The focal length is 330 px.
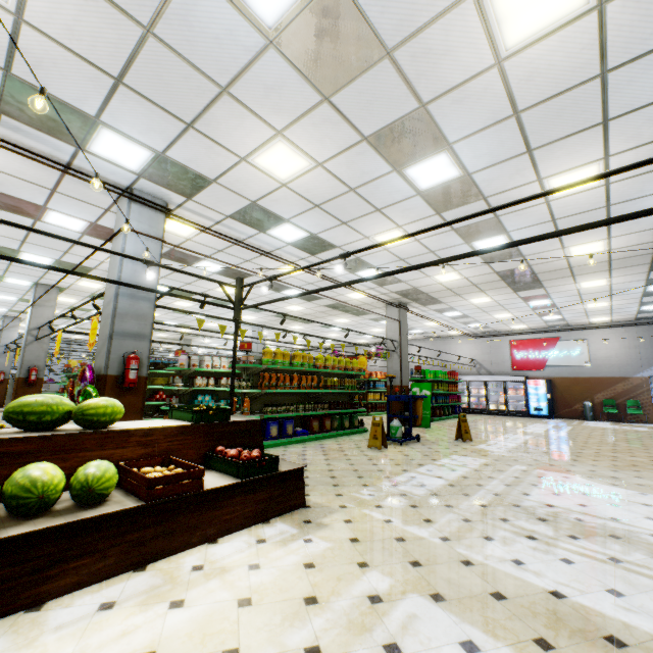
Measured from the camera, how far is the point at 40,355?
12.0m

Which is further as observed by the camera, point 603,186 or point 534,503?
point 603,186

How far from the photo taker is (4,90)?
409cm

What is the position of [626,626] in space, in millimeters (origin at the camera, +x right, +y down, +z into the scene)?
(1868, 1868, 2029)

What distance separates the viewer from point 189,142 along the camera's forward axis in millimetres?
4906

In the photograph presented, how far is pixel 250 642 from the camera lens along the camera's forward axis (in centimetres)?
185

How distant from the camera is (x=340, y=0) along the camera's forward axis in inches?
121

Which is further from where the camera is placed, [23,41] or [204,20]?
[23,41]

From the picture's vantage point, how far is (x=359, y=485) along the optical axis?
16.0 feet

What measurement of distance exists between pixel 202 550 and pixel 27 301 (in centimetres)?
1767

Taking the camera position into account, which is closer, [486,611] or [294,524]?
[486,611]

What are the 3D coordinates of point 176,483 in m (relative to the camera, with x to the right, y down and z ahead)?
(-1.33, 1.38, 2.88)

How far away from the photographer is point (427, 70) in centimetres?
373

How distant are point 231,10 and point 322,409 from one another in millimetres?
8295

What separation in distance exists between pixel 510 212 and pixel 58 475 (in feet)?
26.0

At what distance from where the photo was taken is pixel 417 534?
3271mm

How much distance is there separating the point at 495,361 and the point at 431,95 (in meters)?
19.2

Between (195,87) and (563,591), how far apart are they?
611 centimetres

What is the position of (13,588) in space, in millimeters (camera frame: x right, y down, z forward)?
(-1972, 1650, 2059)

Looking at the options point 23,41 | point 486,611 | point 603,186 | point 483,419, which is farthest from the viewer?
point 483,419

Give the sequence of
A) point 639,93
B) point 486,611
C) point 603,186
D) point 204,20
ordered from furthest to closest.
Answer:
point 603,186
point 639,93
point 204,20
point 486,611

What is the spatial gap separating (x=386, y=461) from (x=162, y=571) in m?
4.72

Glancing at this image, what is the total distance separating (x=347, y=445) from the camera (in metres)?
8.23
